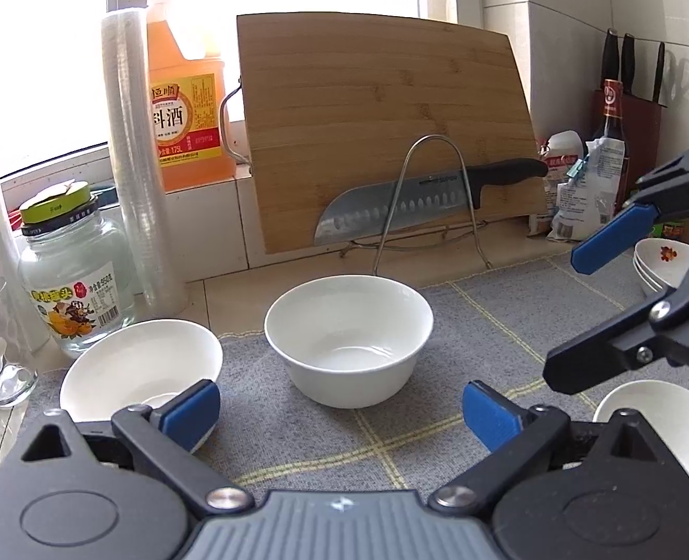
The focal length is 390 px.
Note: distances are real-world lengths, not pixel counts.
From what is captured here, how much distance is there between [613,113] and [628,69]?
157 millimetres

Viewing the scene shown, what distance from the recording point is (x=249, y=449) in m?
0.217

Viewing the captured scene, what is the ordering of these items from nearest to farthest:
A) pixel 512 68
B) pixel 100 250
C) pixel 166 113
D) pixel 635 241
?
1. pixel 635 241
2. pixel 100 250
3. pixel 166 113
4. pixel 512 68

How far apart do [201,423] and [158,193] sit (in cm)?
27.6

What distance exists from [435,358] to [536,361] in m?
0.084

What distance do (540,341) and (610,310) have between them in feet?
0.361

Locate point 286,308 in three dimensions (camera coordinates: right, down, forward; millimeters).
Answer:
(-41, 20, 274)

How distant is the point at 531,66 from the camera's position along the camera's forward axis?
1.547ft

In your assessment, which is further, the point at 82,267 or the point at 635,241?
the point at 82,267

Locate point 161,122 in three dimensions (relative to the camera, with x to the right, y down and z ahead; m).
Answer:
(-0.188, -0.165, 0.348)

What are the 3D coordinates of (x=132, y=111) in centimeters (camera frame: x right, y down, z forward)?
(-18.3, -14.8, 27.9)

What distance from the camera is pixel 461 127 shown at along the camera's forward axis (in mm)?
399

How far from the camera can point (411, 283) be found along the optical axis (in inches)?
15.56

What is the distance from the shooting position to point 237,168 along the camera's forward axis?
1.428 feet

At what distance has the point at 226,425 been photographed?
9.25 inches

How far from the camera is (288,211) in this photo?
347 millimetres

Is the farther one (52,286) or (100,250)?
(100,250)

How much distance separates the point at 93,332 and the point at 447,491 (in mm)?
343

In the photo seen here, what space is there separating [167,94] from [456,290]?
0.358m

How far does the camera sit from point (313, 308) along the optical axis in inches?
11.41

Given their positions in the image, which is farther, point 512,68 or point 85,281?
point 512,68

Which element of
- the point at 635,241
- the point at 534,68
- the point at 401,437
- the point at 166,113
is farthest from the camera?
the point at 534,68

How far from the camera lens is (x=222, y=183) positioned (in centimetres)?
39.5
